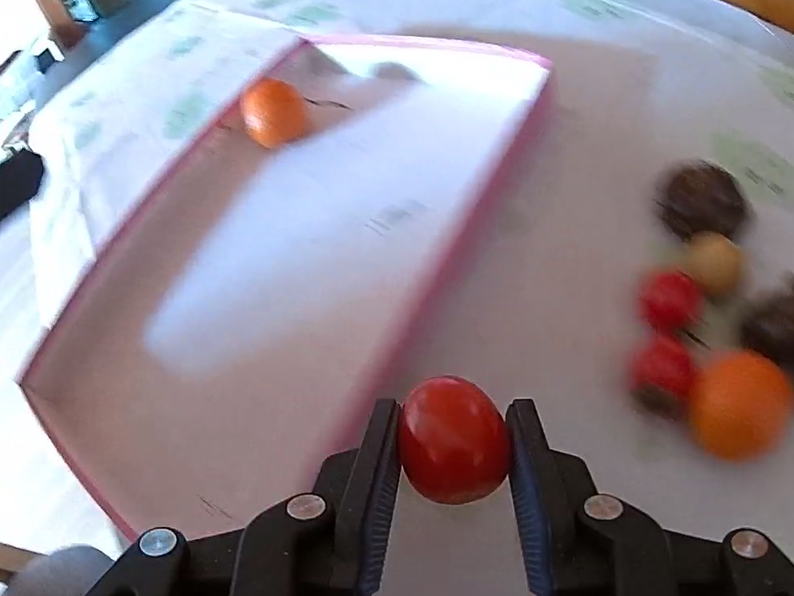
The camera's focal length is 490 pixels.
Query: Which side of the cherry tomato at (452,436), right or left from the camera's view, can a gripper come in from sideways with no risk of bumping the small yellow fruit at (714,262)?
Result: left
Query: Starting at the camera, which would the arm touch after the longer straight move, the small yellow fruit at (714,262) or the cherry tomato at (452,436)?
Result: the small yellow fruit
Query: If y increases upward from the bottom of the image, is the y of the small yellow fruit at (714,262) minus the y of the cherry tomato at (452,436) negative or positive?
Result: positive
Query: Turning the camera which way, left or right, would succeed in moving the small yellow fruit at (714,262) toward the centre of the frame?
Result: right
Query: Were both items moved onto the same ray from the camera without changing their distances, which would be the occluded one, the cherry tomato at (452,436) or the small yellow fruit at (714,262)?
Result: the small yellow fruit
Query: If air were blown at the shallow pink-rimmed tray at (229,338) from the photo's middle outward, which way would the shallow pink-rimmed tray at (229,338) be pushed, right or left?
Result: left
